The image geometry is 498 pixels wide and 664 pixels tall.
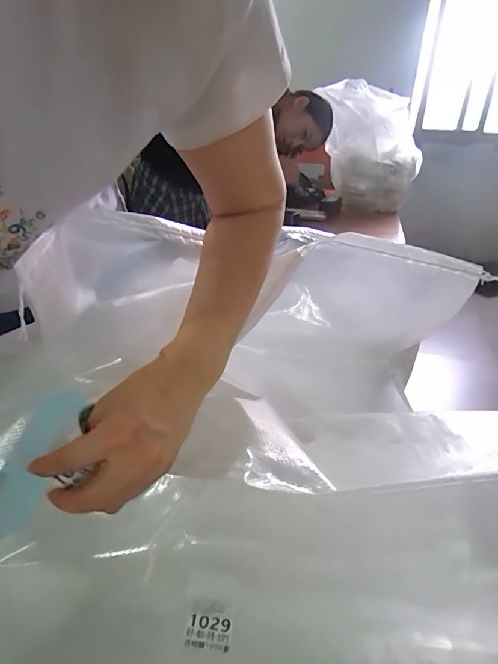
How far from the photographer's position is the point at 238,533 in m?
0.410

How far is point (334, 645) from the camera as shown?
1.185 feet

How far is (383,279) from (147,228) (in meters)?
0.261

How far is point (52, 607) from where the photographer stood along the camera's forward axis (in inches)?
15.76

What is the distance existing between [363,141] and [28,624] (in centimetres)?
165.4

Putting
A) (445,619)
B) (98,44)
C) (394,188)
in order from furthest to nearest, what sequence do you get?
1. (394,188)
2. (445,619)
3. (98,44)

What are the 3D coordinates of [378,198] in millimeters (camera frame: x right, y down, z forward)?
(501, -518, 1513)

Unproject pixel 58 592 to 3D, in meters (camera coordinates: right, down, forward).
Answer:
(-0.200, 0.273, 0.409)

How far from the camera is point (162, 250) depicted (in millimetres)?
383

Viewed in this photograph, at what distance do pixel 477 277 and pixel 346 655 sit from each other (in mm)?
406

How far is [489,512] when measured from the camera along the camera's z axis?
35.9 centimetres

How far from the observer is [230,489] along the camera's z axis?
0.426 m

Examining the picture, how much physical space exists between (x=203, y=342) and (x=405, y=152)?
150.7 centimetres

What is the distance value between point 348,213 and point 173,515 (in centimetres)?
142.1

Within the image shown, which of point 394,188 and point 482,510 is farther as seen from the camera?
point 394,188

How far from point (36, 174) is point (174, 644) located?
418 mm

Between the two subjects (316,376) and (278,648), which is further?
(316,376)

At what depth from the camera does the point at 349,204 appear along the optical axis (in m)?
1.572

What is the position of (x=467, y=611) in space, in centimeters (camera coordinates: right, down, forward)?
(19.7, 25.3, 35.2)

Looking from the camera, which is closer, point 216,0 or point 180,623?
point 216,0

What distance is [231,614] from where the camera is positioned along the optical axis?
38.9 cm

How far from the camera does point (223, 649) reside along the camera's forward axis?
368 mm

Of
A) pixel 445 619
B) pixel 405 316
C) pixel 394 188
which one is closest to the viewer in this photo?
pixel 445 619
